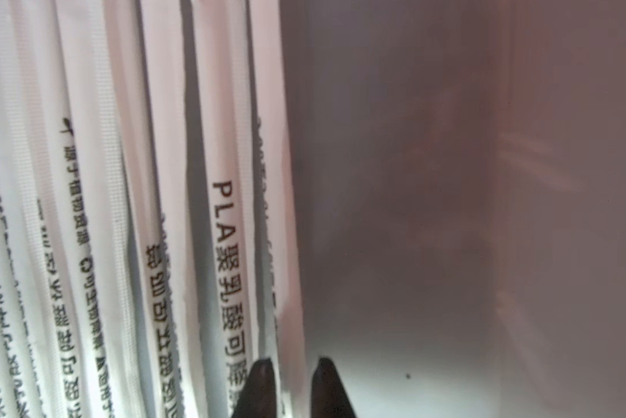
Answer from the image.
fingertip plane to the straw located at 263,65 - 3.4 centimetres
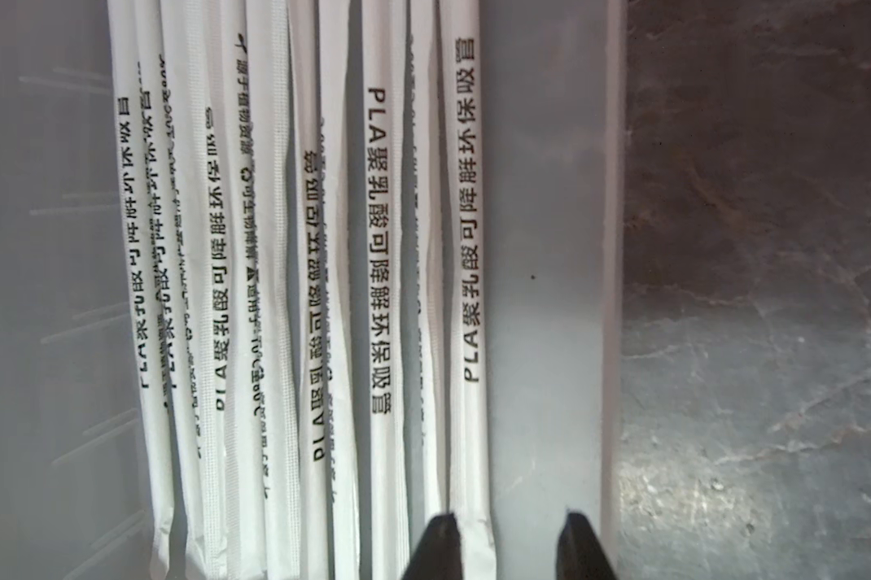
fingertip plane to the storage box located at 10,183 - 8.3 centimetres
